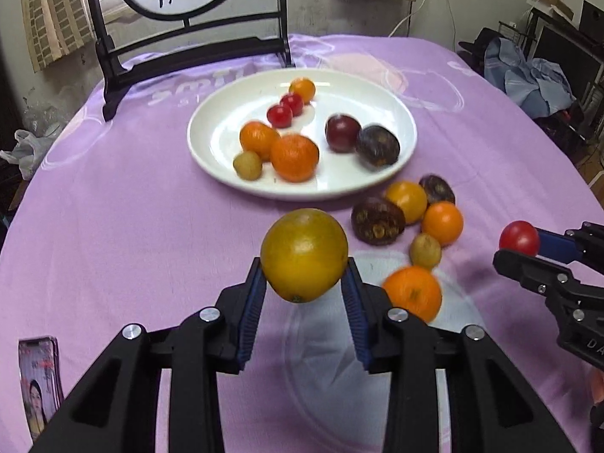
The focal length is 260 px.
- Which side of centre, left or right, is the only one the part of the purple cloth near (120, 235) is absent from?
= right
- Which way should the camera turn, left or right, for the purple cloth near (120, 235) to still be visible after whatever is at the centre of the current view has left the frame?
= left
